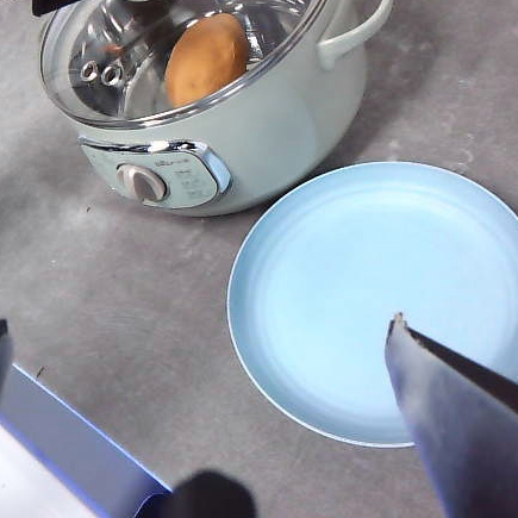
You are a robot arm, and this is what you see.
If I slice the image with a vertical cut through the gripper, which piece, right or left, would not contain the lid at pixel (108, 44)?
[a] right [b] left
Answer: [a] right
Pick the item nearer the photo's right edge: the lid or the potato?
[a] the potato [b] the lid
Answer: [a] the potato
